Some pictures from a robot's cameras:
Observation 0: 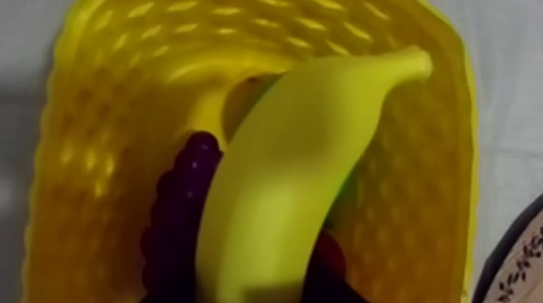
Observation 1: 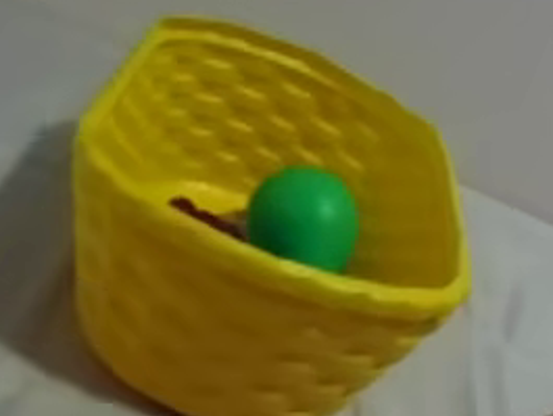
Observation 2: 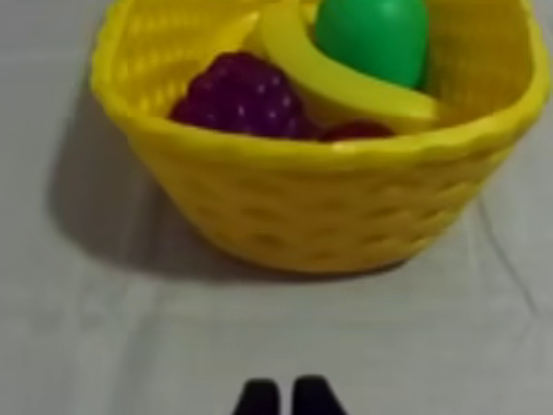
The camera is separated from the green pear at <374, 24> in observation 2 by 37.1 cm.
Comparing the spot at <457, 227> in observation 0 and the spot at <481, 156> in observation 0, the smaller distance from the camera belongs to the spot at <457, 227> in observation 0.
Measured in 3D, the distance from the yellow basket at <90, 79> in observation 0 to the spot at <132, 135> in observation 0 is 5.9 cm.
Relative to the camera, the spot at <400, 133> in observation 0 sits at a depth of 24.3 cm.
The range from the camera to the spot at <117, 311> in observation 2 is 32.8 cm.
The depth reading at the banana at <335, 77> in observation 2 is 36.4 cm.
